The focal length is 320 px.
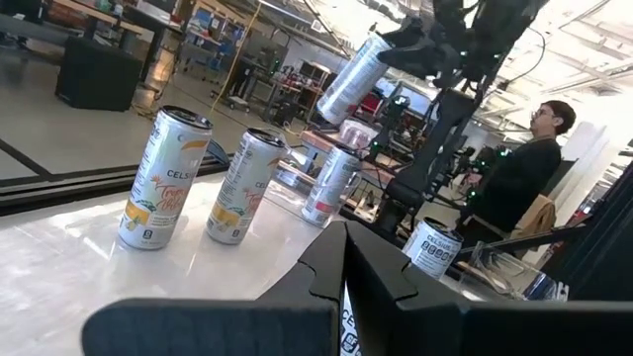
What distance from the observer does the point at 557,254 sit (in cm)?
70.0

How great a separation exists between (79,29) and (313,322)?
393.6 centimetres

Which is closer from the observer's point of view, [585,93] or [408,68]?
[408,68]

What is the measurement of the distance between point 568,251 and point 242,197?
692 millimetres

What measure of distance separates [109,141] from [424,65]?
2850mm

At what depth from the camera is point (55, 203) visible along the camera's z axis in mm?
369

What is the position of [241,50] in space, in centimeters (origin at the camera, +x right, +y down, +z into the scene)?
(-106.9, -181.7, 444.5)

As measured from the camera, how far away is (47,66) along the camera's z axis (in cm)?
337.5

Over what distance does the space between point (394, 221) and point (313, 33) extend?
13.966ft

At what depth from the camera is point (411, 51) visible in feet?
1.534

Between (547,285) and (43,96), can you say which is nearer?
(547,285)

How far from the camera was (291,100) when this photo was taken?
15.031 ft

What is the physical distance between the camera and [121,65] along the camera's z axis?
120.73 inches

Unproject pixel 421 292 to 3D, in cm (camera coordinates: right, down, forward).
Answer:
(2.0, 2.1, 6.1)

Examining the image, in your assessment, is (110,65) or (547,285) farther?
(110,65)

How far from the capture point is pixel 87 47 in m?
2.768

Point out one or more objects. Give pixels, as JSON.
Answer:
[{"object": "person", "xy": [519, 168]}]

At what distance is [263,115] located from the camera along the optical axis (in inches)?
182.23
